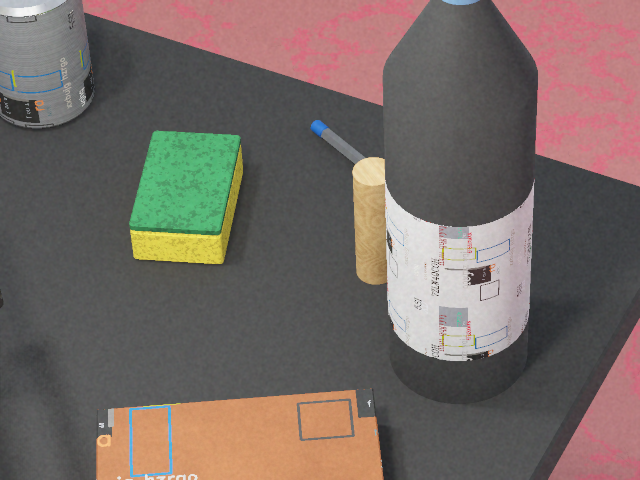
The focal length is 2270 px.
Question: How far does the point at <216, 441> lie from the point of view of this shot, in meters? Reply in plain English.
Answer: The distance from the camera to the point at <216, 441> is 1.36m.

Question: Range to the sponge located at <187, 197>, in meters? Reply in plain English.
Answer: The estimated depth of the sponge located at <187, 197> from the camera is 1.51m.

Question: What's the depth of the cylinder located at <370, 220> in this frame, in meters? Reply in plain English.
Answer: From where the picture was taken, the cylinder located at <370, 220> is about 1.45m away.

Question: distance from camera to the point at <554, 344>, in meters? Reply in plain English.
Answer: In this image, the depth of the point at <554, 344> is roughly 1.45m.

